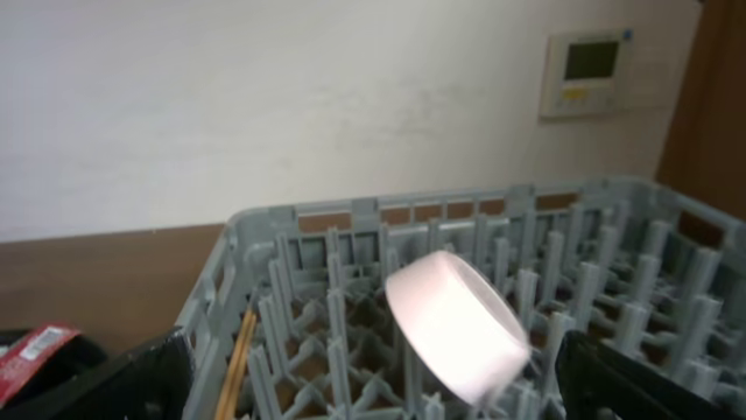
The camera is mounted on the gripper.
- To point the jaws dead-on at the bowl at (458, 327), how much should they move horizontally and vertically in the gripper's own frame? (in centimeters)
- Right 5.6 cm; down 9.7 cm.
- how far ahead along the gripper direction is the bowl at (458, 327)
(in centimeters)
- 11.6 cm.
